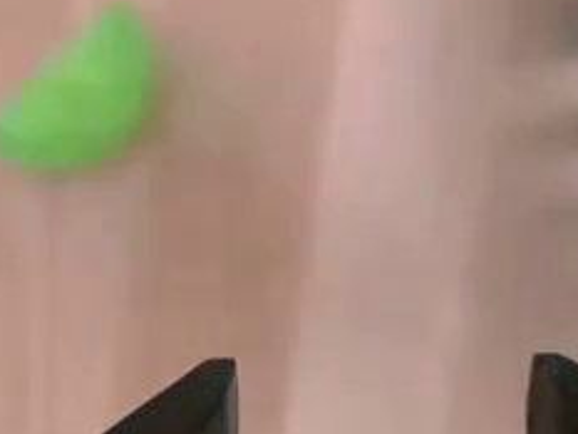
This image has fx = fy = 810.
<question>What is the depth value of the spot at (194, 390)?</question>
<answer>92 mm</answer>
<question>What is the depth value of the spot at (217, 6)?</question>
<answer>218 mm</answer>
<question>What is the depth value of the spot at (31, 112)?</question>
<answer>185 mm</answer>
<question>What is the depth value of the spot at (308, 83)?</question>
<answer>221 mm</answer>
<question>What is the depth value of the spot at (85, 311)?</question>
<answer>218 mm</answer>
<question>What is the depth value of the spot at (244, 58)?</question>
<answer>219 mm</answer>
